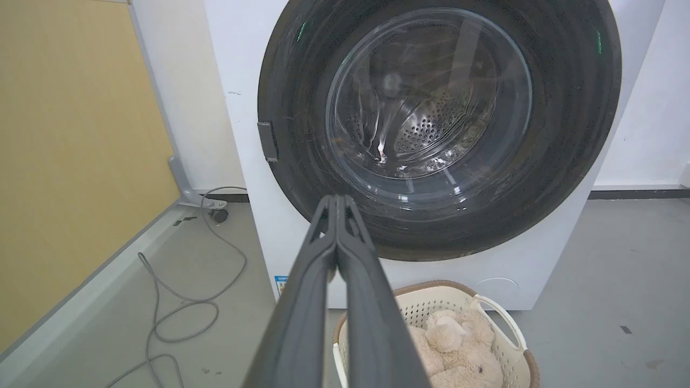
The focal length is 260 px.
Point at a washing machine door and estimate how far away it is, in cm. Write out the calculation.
Position in the image: (566, 134)
Opposite edges: (260, 130), (608, 130)
Apparent span = 608 − 260 = 348 px
Real span ≈ 48.4 cm
Depth = focal length × real span / apparent span = 260 × 48.4 / 348 = 36.2 cm
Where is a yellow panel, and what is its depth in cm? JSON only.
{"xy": [70, 151], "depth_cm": 64.2}
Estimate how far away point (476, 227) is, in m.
0.457
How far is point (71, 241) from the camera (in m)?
0.651
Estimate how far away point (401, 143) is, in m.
0.468
